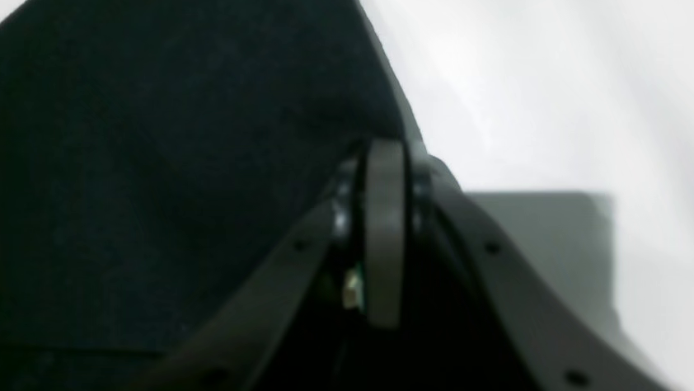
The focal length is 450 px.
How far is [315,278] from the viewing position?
0.260ft

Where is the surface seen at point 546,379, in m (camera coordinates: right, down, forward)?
(0.025, 0.023, 0.053)

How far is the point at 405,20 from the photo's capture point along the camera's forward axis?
0.166 meters

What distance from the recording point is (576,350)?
58 millimetres

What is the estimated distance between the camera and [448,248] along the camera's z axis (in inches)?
3.43

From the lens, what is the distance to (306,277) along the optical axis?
0.258 ft

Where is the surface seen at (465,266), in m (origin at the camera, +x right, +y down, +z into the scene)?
(0.022, 0.013, 0.080)

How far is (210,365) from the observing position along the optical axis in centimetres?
6.1

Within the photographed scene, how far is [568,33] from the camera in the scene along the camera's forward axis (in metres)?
0.149

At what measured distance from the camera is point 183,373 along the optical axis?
2.35 inches

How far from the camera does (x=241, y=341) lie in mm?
65

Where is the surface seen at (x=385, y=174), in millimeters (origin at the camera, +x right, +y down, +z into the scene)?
(9, -5, 101)
